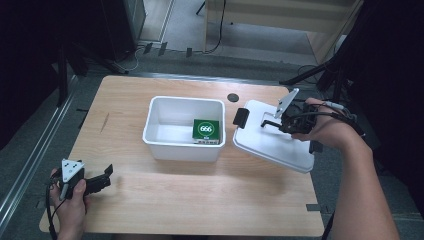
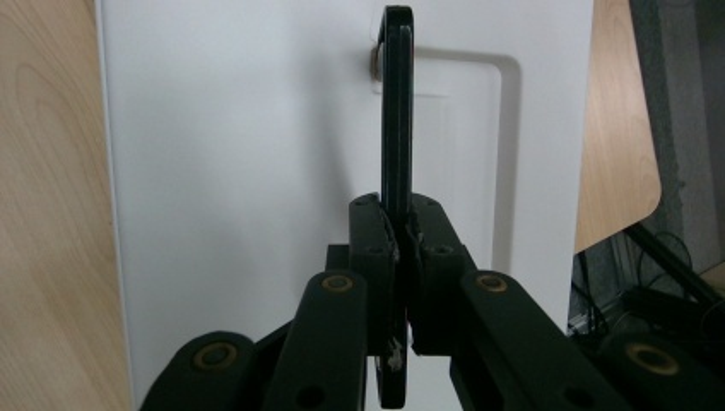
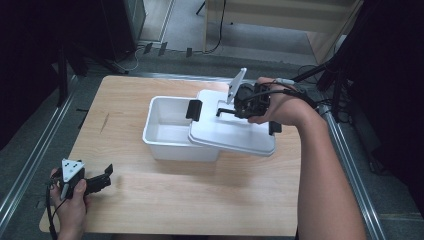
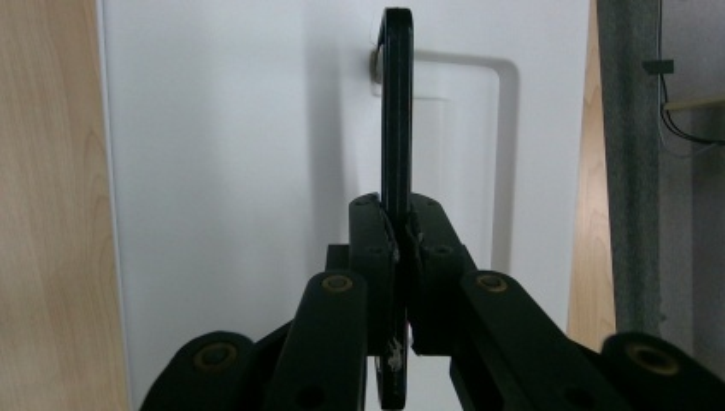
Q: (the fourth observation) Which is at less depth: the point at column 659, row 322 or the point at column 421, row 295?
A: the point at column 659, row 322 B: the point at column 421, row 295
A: B: the point at column 421, row 295
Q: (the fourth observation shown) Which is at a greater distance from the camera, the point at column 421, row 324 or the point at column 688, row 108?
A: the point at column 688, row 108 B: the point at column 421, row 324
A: A: the point at column 688, row 108
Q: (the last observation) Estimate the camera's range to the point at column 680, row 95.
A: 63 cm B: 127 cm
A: B: 127 cm
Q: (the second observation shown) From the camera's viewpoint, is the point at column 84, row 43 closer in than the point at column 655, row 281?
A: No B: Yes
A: B: Yes
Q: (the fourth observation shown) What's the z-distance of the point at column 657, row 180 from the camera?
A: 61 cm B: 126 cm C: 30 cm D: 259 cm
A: B: 126 cm
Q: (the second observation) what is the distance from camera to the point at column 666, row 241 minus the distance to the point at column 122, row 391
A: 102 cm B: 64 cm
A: A: 102 cm
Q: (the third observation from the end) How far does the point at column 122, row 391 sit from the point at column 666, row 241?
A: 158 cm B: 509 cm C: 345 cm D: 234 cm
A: A: 158 cm
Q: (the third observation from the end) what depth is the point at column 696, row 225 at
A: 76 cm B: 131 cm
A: B: 131 cm
